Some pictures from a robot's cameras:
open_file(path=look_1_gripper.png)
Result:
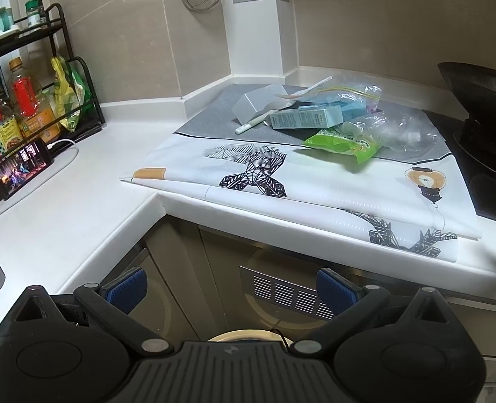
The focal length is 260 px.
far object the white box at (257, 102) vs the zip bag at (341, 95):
the white box
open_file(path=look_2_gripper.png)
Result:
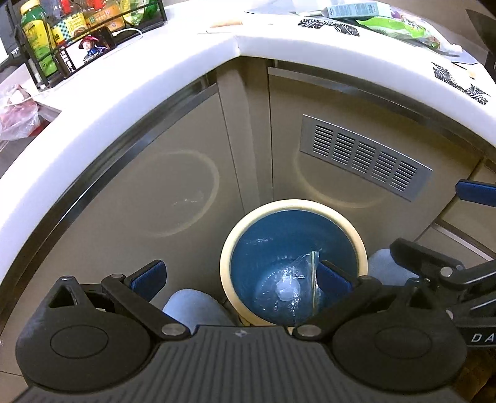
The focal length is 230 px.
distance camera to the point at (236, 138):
16.8 inches
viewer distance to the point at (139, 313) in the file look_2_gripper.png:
2.7 inches
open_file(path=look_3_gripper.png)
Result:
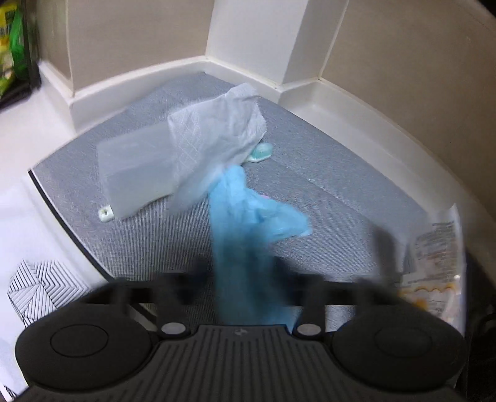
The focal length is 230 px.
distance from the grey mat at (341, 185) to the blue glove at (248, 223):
6.3 inches
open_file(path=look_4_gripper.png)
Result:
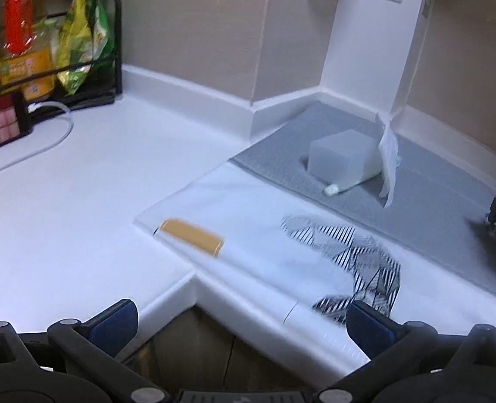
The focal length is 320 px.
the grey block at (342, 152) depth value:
14.7 inches
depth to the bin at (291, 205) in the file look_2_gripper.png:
19.6 inches
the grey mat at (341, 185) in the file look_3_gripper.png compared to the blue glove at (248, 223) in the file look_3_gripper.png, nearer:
the blue glove
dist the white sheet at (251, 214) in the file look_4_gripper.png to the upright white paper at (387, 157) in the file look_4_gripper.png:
7.5 inches
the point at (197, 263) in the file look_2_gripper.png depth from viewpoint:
19.6 inches
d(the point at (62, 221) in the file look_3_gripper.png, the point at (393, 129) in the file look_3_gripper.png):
19.0 inches
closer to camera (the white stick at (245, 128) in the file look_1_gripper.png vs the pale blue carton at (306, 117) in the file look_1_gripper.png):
the pale blue carton
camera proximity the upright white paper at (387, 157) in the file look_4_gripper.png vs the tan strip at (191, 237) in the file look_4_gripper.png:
the tan strip
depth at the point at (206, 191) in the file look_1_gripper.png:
12.6 inches
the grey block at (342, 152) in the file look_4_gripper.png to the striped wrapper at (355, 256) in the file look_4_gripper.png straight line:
5.6 inches
